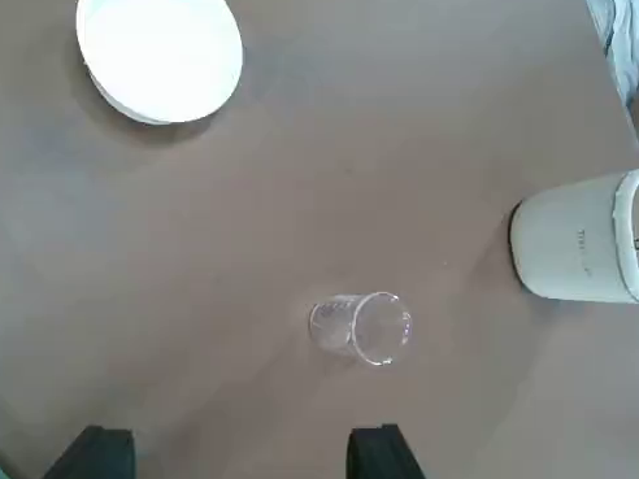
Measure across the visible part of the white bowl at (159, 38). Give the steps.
Physical size ≈ 11.8 cm
Opposite edges: (78, 42), (240, 42)
Size in the image = 240 - 78 = 162 px
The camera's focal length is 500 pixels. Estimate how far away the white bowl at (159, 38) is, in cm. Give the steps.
Depth = focal length * physical size / size in the image = 500 * 11.8 / 162 = 36.4 cm
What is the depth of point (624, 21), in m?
0.990
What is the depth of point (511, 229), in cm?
58.2
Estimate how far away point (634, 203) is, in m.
0.527
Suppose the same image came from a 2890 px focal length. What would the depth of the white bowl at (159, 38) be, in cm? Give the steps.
Depth = focal length * physical size / size in the image = 2890 * 11.8 / 162 = 210.5 cm
